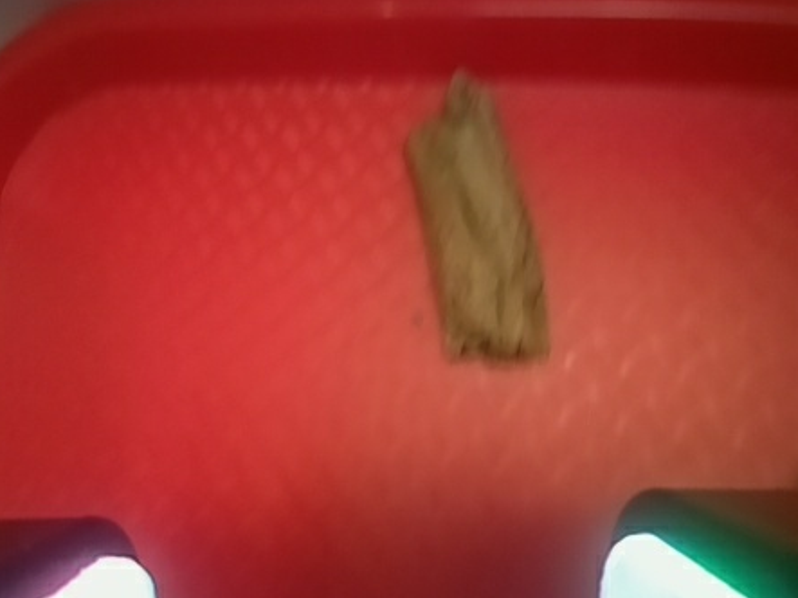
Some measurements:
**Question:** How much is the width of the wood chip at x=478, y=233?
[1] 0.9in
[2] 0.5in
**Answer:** [1] 0.9in

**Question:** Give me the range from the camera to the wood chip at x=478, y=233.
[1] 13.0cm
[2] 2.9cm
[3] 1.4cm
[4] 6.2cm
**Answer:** [1] 13.0cm

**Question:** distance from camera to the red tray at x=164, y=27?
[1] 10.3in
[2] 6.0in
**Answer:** [2] 6.0in

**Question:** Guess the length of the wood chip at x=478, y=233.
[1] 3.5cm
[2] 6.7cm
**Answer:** [2] 6.7cm

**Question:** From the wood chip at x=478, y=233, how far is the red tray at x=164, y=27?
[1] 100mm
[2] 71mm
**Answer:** [1] 100mm

